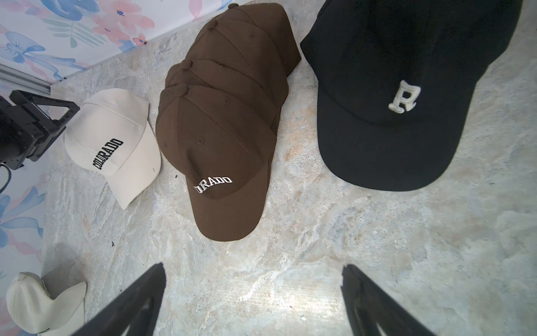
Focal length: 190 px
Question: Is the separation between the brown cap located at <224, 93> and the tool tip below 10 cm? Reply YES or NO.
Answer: NO

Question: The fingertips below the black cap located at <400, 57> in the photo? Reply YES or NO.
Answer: YES.

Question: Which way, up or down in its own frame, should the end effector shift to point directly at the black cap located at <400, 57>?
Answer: Shift up.

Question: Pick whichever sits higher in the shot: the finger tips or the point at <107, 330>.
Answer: The finger tips are higher in the shot.

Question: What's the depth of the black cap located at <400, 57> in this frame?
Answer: I'd say 19.2 cm.

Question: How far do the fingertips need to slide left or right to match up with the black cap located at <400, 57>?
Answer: Approximately 14.5 cm to the right.

